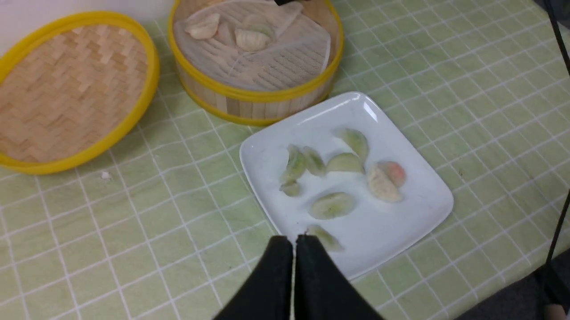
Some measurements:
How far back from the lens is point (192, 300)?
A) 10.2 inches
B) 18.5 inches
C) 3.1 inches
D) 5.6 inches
B) 18.5 inches
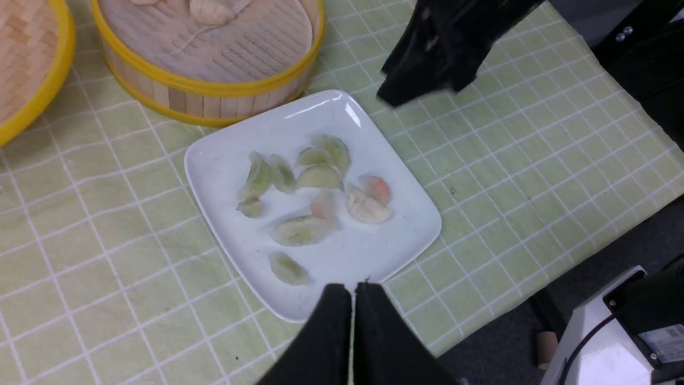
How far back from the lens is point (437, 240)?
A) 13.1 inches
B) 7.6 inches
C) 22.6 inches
C) 22.6 inches
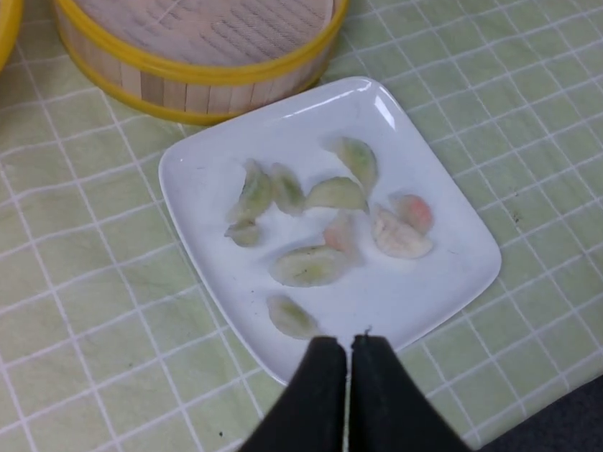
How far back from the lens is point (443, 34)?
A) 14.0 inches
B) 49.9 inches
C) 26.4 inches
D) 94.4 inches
C) 26.4 inches
